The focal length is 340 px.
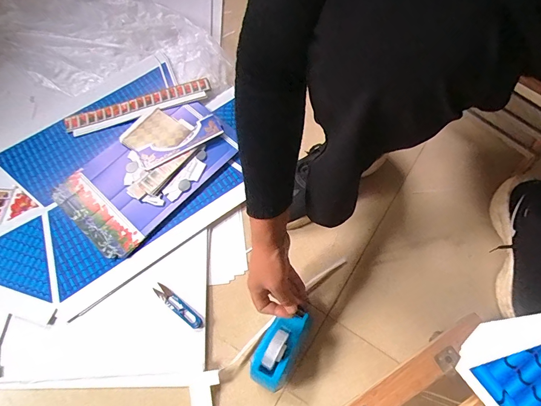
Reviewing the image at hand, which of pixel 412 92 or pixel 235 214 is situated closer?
pixel 412 92

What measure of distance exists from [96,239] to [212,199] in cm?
21.3

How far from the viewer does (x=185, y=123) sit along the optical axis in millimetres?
675

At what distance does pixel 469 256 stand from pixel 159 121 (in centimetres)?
62.6

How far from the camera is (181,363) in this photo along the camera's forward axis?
0.53 meters

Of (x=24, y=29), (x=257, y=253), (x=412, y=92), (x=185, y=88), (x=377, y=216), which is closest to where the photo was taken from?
(x=412, y=92)

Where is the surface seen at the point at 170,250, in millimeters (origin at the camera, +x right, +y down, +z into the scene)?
(-174, 84, 593)

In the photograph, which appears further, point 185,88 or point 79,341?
point 185,88

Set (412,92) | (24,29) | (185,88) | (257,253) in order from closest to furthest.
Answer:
(412,92) → (257,253) → (185,88) → (24,29)

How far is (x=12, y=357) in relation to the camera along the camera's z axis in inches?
21.21

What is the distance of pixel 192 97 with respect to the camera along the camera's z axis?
0.71 meters

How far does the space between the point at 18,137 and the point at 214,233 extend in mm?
476

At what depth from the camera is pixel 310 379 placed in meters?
0.52

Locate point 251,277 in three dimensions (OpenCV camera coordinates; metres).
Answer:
(-0.026, 0.103, 0.472)

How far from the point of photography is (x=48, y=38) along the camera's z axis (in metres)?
0.79

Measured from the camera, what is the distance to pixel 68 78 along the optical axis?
74.8 cm

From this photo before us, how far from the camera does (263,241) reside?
0.44m

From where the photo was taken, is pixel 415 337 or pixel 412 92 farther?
pixel 415 337

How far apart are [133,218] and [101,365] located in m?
0.24

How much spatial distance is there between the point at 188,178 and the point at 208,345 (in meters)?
0.29

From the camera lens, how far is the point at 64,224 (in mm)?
621

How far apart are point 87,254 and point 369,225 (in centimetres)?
49.9

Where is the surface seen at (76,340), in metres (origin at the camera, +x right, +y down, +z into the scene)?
(-0.312, 0.220, 0.548)
